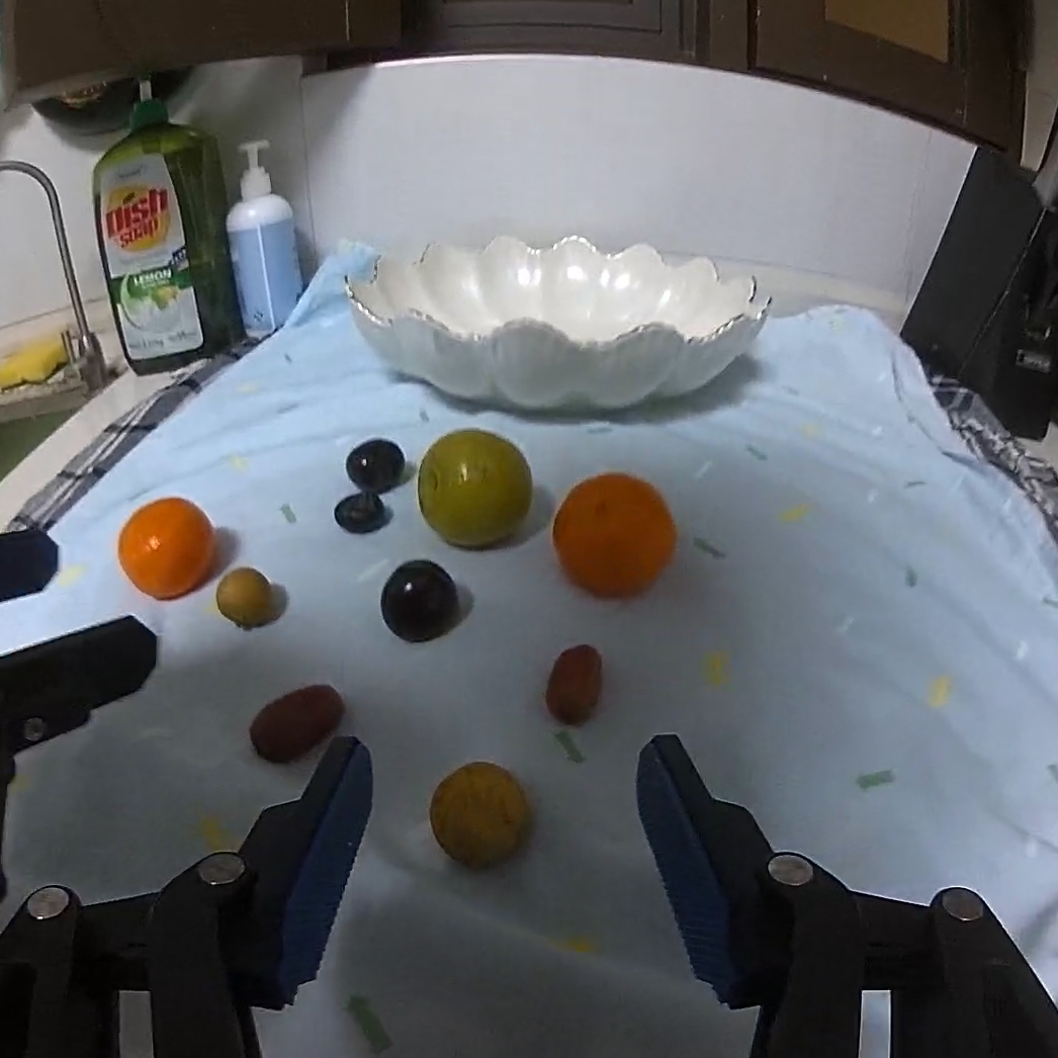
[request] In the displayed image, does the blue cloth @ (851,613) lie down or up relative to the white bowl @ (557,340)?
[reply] down
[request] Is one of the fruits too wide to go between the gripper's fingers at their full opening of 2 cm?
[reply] yes
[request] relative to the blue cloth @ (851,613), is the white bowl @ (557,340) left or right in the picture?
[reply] left
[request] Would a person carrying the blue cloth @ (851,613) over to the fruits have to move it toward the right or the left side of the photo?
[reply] left
